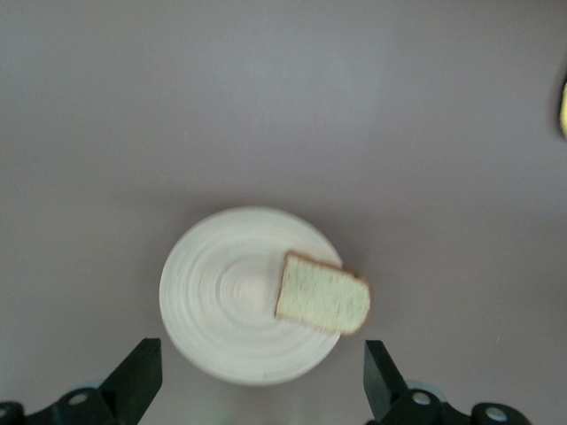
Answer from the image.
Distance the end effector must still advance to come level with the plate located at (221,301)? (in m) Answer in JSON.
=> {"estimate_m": 0.398}
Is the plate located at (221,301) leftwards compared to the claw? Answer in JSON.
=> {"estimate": true}
